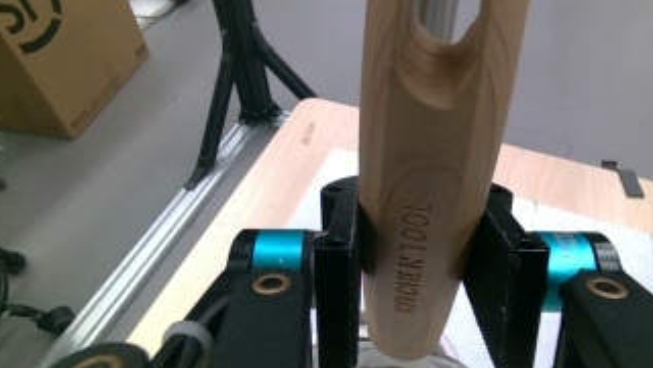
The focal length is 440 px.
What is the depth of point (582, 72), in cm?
170.4
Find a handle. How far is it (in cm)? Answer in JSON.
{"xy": [437, 84], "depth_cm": 7.4}
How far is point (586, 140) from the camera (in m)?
1.47
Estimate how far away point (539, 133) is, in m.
1.49
